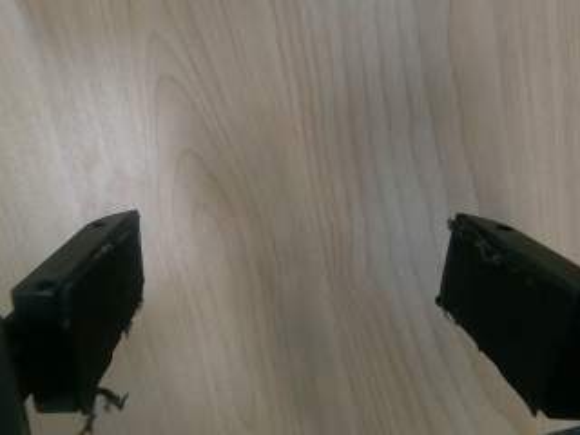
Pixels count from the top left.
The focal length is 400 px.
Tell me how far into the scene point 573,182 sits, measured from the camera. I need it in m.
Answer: 0.179 metres
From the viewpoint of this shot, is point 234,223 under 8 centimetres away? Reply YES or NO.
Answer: NO
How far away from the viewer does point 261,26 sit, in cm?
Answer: 14.9 centimetres
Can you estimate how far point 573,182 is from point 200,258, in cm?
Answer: 16.2 centimetres
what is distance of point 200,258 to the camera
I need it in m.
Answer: 0.160 metres
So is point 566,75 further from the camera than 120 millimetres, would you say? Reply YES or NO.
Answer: YES
